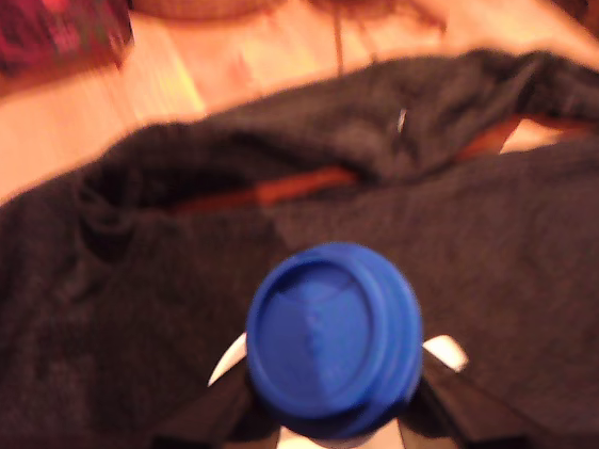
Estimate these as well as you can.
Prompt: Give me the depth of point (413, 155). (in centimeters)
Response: 32.0 centimeters

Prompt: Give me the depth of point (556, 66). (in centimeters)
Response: 36.6 centimeters

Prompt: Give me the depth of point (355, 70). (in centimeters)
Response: 39.0 centimeters

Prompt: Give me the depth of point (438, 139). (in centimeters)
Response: 32.5 centimeters

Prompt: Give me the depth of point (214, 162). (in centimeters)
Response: 29.3 centimeters

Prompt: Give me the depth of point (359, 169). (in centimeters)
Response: 31.4 centimeters

